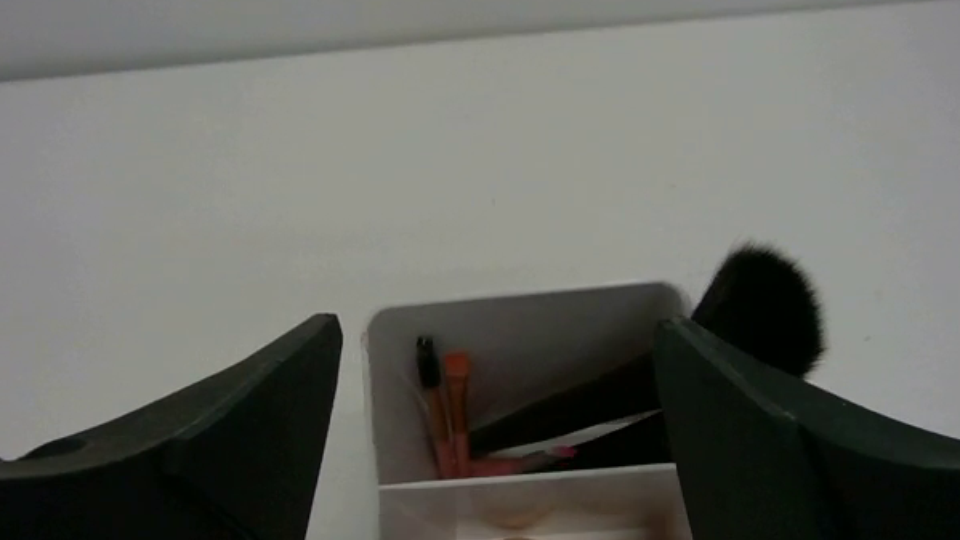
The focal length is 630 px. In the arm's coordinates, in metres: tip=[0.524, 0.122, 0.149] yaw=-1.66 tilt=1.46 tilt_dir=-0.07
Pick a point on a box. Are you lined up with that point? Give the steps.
Box: pixel (534, 345)
Spot straight below the gripper: (534, 447)
Gap right in the picture ≈ 0.004 m
Gap up in the picture ≈ 0.022 m
Picture right, in the arm's axes = (cos(yaw), sin(yaw)) = (cos(-1.66), sin(-1.66)) = (-0.089, -0.996)
Picture up, in the arm's axes = (-sin(yaw), cos(yaw)) = (0.996, -0.089)
Move = gap right × picture right + gap up × picture up = 0.004 × (-0.089, -0.996) + 0.022 × (0.996, -0.089) = (0.022, -0.006) m
New position = tip + move = (0.524, 0.122) + (0.022, -0.006) = (0.546, 0.116) m
Length of the move = √(0.022² + (-0.006)²) = 0.023 m
Lined up (within 0.02 m)? 0.023 ≥ 0.02, so no
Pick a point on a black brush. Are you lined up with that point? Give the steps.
Black brush: pixel (758, 305)
Spot straight below the gripper: (534, 447)
Gap right in the picture ≈ 0.061 m
Gap up in the picture ≈ 0.004 m
Picture right, in the arm's axes = (cos(yaw), sin(yaw)) = (cos(-1.66), sin(-1.66)) = (-0.089, -0.996)
Picture up, in the arm's axes = (-sin(yaw), cos(yaw)) = (0.996, -0.089)
Move = gap right × picture right + gap up × picture up = 0.061 × (-0.089, -0.996) + 0.004 × (0.996, -0.089) = (-0.001, -0.061) m
New position = tip + move = (0.524, 0.122) + (-0.001, -0.061) = (0.523, 0.061) m
Length of the move = √((-0.001)² + (-0.061)²) = 0.061 m
Lined up (within 0.02 m)? 0.061 ≥ 0.02, so no
